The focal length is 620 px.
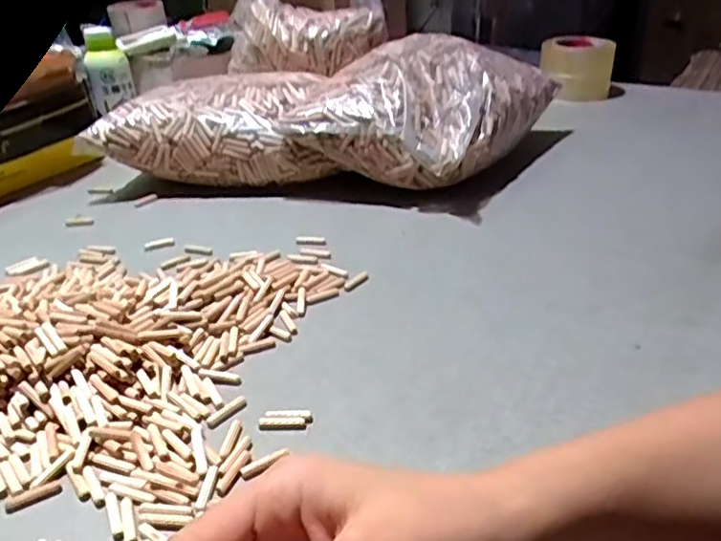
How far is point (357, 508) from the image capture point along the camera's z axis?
21.4 centimetres

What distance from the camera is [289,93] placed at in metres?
0.785

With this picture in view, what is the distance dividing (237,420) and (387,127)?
392 millimetres

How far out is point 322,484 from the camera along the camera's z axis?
22.1 centimetres

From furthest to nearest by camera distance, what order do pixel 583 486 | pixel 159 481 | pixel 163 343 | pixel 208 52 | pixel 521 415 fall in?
pixel 208 52
pixel 163 343
pixel 521 415
pixel 159 481
pixel 583 486

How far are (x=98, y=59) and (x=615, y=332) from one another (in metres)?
0.843

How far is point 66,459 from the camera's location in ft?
1.194

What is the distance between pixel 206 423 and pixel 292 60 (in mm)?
689

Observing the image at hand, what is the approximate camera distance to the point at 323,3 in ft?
3.926

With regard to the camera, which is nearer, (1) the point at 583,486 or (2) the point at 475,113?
(1) the point at 583,486

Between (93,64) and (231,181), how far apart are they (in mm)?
390

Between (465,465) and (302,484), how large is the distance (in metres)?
0.169

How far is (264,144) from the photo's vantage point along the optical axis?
71.5cm

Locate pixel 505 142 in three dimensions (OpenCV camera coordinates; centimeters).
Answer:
(18.0, -15.8, 76.6)

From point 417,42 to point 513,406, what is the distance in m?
0.546

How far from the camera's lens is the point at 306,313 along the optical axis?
49.7cm

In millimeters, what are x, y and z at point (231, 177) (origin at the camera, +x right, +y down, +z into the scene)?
(-150, -109, 721)

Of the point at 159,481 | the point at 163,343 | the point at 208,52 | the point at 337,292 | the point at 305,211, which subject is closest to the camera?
the point at 159,481

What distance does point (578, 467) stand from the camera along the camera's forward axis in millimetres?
256

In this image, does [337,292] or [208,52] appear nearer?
[337,292]

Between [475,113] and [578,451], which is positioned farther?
[475,113]

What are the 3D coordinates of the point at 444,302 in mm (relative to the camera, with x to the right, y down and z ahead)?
(68, 26, 504)

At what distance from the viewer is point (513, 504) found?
0.231m
